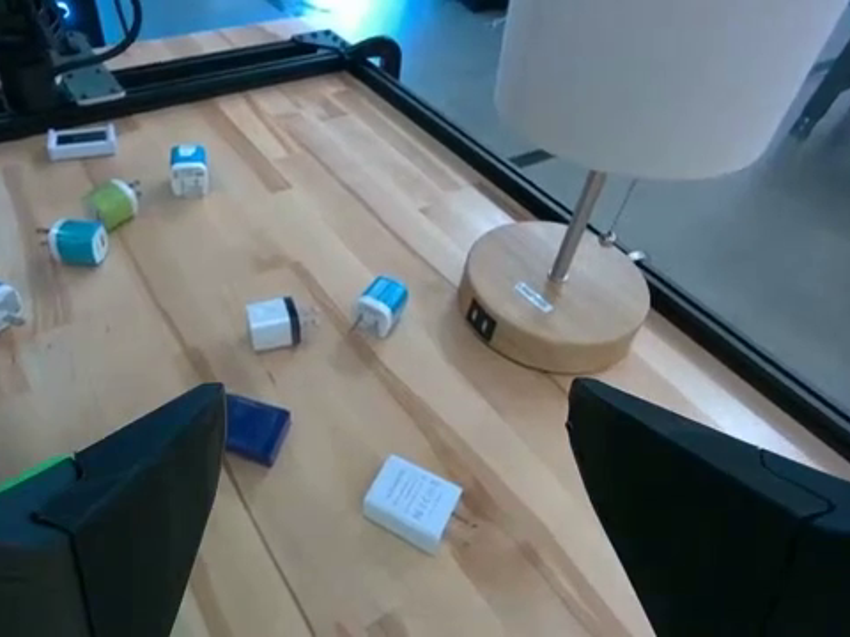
Input: If someone looked at this image through the back of the sheet, on which side of the dark blue block @ (255, 418) would they see the white block @ (413, 498), right or left?
Output: left
Input: If I exchange the positions of the white cylinder @ (649, 85) and the white block @ (413, 498), which way does the white cylinder @ (649, 85) travel in this photo, right or left?
Output: left
Input: Which side edge of the image is the white cylinder @ (649, 85) not nearer to than the dark blue block @ (255, 418), left or right?
Output: left
Input: Cropping in from just one edge, from which edge, top or bottom, would the white cylinder @ (649, 85) survive longer than the white block @ (413, 498)?
Output: bottom
